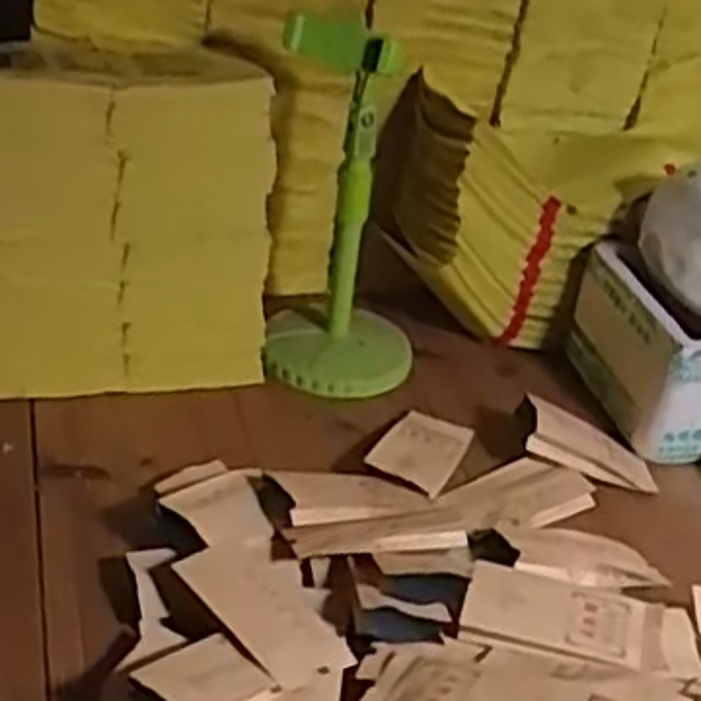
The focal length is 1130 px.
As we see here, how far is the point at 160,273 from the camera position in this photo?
83.8 centimetres

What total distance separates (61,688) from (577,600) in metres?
0.295

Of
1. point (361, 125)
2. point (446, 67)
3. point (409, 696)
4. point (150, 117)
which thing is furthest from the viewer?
point (446, 67)

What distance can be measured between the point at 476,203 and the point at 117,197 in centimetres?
29.6

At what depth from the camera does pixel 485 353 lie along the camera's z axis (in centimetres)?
98.3

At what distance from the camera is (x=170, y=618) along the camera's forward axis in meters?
0.640

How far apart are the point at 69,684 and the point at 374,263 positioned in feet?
1.891

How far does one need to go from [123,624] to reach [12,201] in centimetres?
29.3

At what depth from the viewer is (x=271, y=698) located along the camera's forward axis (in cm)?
58.2

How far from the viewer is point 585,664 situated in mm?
618

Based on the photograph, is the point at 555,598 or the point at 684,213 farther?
the point at 684,213

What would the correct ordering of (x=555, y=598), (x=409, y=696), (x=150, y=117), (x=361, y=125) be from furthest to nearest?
1. (x=361, y=125)
2. (x=150, y=117)
3. (x=555, y=598)
4. (x=409, y=696)

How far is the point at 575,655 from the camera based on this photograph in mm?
622

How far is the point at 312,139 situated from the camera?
97.4 cm

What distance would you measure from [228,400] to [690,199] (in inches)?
15.26

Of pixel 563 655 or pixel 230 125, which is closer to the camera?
pixel 563 655

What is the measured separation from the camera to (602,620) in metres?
0.640

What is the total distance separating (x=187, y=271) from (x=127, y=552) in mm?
232

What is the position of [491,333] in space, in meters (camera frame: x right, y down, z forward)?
(0.122, -0.014, 0.973)

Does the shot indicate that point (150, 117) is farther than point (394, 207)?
No

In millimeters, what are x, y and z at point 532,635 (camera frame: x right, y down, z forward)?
(103, 161, 632)

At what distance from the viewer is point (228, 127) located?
77.4 centimetres

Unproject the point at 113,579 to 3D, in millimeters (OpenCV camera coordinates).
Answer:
(-145, 140, 688)
